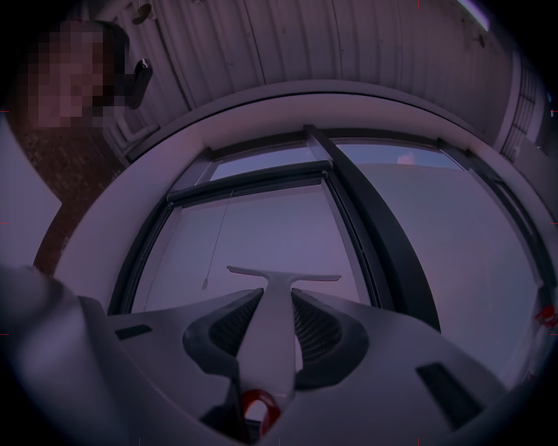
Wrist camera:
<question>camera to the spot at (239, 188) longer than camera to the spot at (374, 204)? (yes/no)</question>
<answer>yes</answer>
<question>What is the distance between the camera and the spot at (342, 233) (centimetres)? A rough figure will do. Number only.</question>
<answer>39</answer>
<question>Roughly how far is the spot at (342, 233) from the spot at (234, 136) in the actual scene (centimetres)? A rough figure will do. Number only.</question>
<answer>115</answer>
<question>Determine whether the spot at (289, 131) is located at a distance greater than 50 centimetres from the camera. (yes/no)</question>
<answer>yes</answer>
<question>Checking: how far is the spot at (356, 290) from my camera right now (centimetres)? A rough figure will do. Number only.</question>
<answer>29</answer>
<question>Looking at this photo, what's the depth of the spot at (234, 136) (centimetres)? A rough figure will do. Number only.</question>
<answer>98</answer>
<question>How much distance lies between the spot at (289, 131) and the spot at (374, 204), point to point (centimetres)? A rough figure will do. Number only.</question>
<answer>100</answer>
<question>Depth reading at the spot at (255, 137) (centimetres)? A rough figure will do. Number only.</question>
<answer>100</answer>
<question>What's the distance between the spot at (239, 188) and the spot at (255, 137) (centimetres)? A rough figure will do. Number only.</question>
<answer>77</answer>
